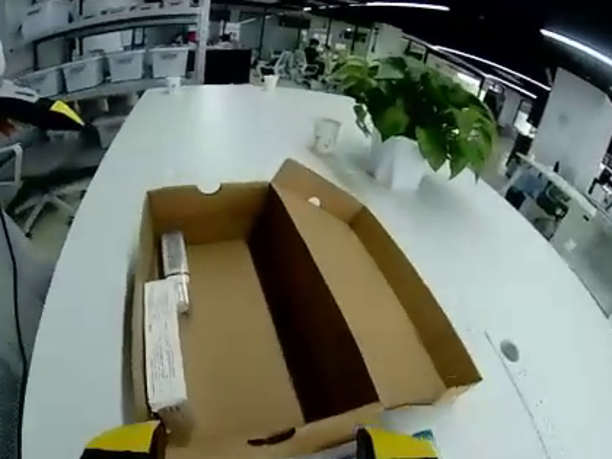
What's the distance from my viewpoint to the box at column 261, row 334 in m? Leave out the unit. 0.297
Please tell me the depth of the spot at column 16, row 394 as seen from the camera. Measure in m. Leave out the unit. 0.167
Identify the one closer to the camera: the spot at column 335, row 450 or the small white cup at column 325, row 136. spot at column 335, row 450
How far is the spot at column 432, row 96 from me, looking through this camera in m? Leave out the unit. 0.533
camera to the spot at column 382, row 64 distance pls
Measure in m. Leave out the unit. 0.513
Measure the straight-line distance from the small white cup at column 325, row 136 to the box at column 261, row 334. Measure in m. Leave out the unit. 0.583
